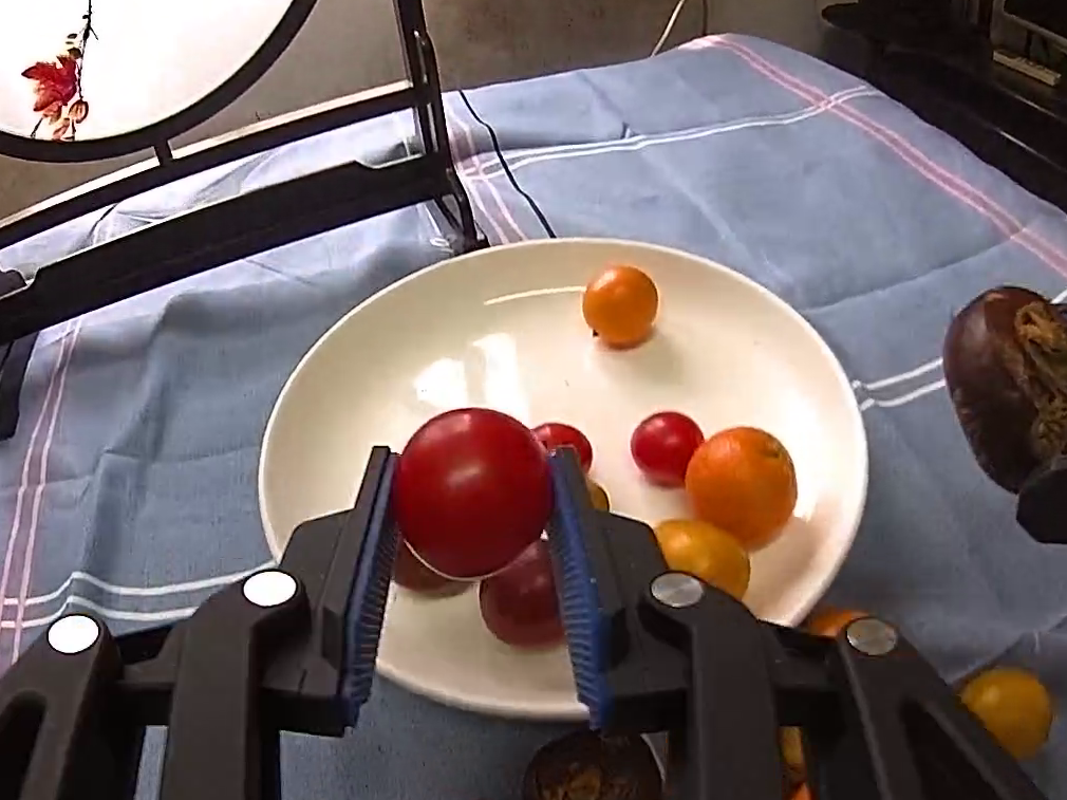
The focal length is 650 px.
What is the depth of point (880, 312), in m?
0.33
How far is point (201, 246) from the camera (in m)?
0.40
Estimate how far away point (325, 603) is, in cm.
7.6
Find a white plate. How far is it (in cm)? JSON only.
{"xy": [819, 374], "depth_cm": 26.0}
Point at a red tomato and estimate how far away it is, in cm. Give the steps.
Position in the image: (472, 492)
Edge pixels: (395, 500), (550, 496)
Span in pixels = √((550 − 395)² + (500 − 496)²) = 155 px
Physical span ≈ 2.7 cm
Depth = focal length × physical span ÷ span in pixels = 650 × 2.7 ÷ 155 = 11.3 cm
